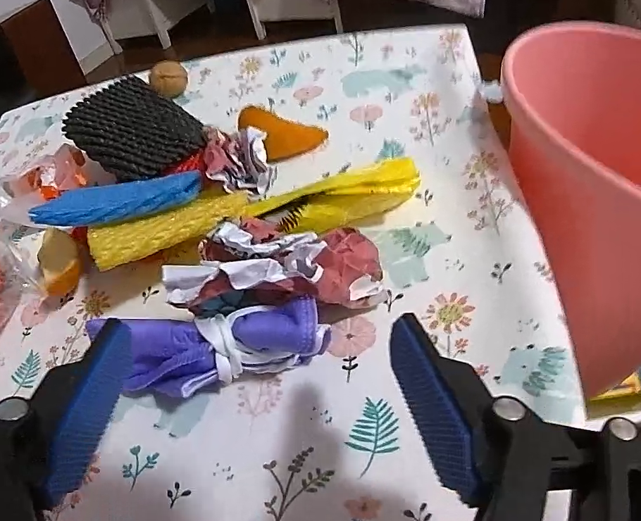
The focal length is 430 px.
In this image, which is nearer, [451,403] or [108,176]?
[451,403]

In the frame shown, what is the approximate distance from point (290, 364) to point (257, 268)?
0.046m

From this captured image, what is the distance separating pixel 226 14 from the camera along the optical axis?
73.59 inches

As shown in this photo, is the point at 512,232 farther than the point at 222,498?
Yes

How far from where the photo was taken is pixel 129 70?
1.683 m

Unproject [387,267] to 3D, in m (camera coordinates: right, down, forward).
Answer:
(0.031, 0.003, 0.204)

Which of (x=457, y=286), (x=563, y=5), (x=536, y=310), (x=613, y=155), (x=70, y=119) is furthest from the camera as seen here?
(x=563, y=5)

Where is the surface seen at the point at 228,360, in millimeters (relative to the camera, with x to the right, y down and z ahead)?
(-33, 38, 156)

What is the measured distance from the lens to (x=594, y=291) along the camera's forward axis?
209 millimetres

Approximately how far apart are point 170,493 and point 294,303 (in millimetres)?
91

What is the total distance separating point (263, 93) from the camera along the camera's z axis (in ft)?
1.074

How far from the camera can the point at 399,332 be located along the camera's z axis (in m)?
0.113

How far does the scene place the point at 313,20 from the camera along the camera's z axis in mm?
1556

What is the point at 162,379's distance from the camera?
6.55 inches

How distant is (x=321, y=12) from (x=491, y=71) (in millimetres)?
670

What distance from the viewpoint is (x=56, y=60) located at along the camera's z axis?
37.06 inches

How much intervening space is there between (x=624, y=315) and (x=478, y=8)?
1.170m

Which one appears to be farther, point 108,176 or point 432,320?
point 108,176

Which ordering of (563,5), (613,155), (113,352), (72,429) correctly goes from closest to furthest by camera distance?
1. (72,429)
2. (113,352)
3. (613,155)
4. (563,5)

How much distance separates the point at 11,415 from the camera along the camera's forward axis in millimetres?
63

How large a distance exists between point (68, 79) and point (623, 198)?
1.284 meters

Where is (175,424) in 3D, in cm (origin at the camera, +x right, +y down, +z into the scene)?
(-5.8, 7.0, 16.6)

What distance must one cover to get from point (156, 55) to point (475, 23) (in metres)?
1.395
